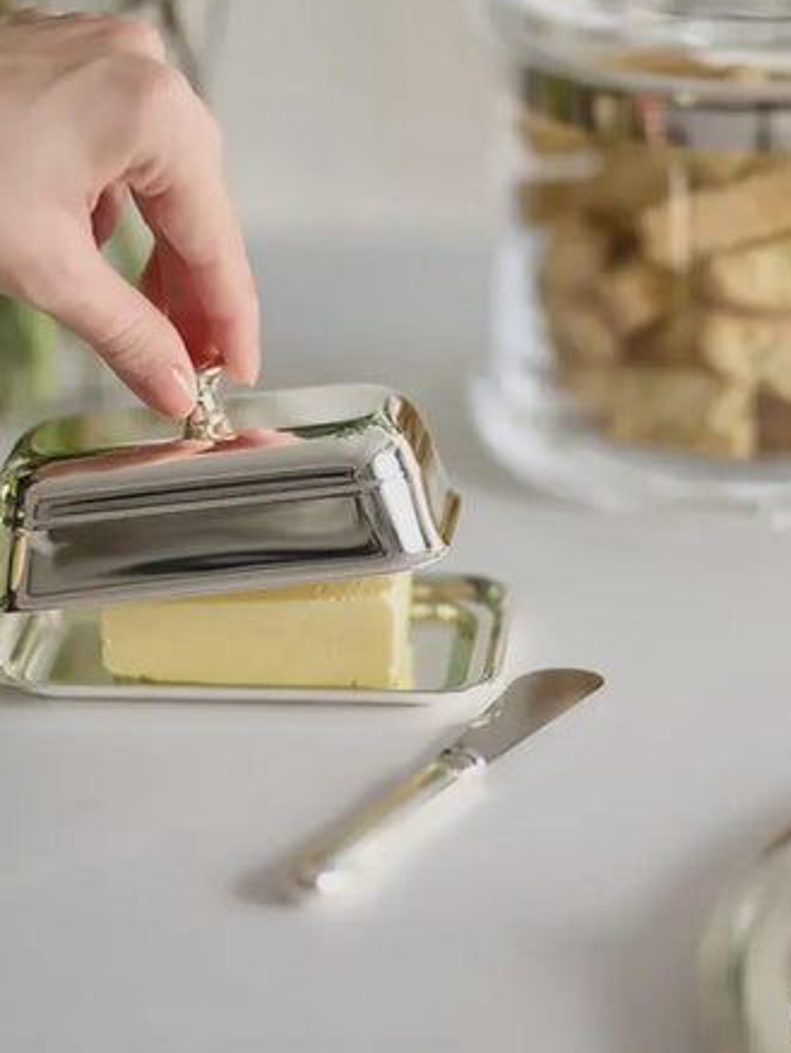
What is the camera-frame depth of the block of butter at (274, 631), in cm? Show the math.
Edge pixels: (100, 631), (409, 631)
Real size across the line of sight ~ 9.2 cm
Size in the image = 409 - 100 = 309 px
Focal length ~ 3330 px
Depth = focal length * real size / size in the image = 3330 * 9.2 / 309 = 99.1 cm
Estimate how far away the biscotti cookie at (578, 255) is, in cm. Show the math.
Edge pixels: (573, 223), (573, 298)
Real size across the line of sight ~ 2.5 cm
Size in the image = 298 - 223 = 75 px
Depth = focal length * real size / size in the image = 3330 * 2.5 / 75 = 111.0 cm
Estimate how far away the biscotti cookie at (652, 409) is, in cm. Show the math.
Edge pixels: (571, 393), (757, 423)
Real size across the line of sight ~ 6.3 cm
Size in the image = sqrt((757 - 571)**2 + (423 - 393)**2) = 188 px
Depth = focal length * real size / size in the image = 3330 * 6.3 / 188 = 111.6 cm
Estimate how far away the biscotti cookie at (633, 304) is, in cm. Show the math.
Edge pixels: (602, 313), (668, 281)
Real size across the line of sight ~ 2.5 cm
Size in the image = sqrt((668 - 602)**2 + (313 - 281)**2) = 73 px
Depth = focal length * real size / size in the image = 3330 * 2.5 / 73 = 114.0 cm
